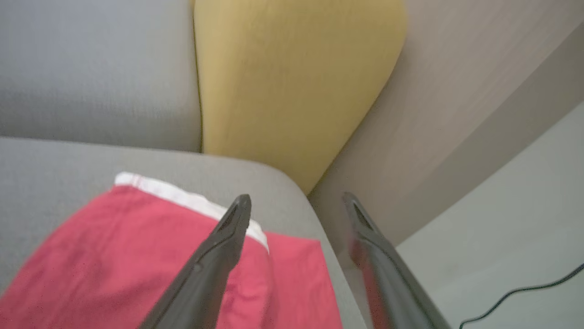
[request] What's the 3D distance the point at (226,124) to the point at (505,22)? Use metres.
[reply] About 0.466 m.
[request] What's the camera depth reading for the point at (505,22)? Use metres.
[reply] About 0.296 m.
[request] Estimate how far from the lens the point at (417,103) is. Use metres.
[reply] About 0.414 m.
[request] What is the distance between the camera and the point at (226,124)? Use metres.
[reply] About 0.438 m.
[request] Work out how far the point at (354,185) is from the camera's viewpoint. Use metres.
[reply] About 0.550 m.
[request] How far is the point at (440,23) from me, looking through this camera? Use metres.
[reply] About 0.370 m.
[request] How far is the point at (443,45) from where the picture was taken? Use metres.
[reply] About 0.369 m.
